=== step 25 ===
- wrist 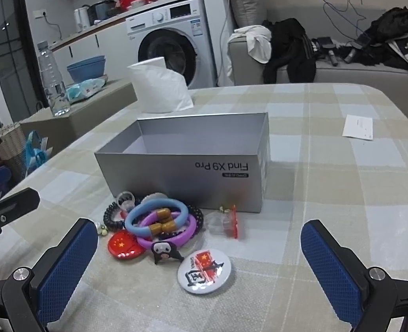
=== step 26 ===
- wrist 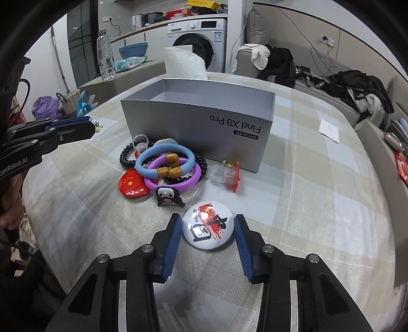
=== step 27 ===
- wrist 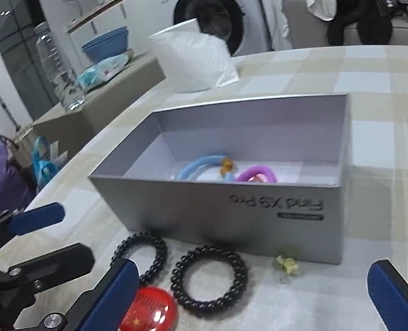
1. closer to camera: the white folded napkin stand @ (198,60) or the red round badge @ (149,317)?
the red round badge
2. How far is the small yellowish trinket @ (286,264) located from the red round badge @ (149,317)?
3.6 inches
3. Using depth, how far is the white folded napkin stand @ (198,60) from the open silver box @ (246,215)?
14.8 inches
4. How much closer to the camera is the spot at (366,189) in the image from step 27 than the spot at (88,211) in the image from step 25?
3.7 inches
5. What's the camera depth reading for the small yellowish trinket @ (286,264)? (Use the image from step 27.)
5.9 inches
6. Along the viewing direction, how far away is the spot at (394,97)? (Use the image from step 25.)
38.3 inches
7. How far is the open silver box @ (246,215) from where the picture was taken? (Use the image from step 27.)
5.7 inches
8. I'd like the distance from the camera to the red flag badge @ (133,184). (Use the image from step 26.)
5.7 inches
